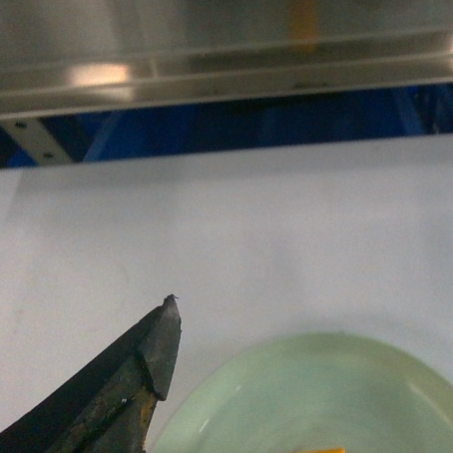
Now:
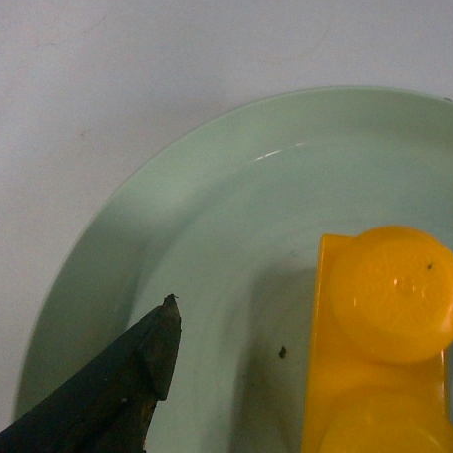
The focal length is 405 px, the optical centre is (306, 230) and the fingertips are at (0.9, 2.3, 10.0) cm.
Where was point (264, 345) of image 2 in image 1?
out of view
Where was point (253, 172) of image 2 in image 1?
[237, 397]
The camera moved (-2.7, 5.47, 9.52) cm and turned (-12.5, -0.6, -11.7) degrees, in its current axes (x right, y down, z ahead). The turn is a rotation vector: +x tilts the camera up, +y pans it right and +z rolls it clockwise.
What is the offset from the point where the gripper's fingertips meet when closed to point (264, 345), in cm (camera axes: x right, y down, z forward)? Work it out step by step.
Same point in image 1: out of view, so can't triangulate
Estimated depth ≈ 12.2 cm
Right of the camera = (x − centre x) × depth / focal length = (264 − 306) × 12.2 / 405 = -1.3 cm
Down from the camera = (y − centre y) × depth / focal length = (345 − 230) × 12.2 / 405 = 3.5 cm
Offset = (right, down, depth) − fingertips = (-1.3, 3.5, 12.2) − (0.9, 2.3, 10.0) = (-2.2, 1.2, 2.2) cm
Between the fingers? no
